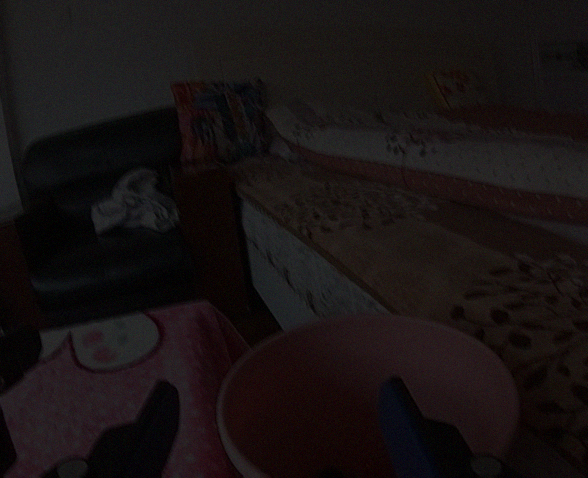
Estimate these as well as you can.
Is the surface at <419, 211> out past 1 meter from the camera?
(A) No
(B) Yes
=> (A)
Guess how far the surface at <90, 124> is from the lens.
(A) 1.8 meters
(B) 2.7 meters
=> (A)
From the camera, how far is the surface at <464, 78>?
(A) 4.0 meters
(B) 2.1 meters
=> (B)
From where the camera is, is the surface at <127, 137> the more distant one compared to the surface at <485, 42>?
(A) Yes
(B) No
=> (B)
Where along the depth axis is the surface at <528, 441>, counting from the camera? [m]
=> 0.3 meters
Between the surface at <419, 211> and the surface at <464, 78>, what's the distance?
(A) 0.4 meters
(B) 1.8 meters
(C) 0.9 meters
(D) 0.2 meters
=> (B)
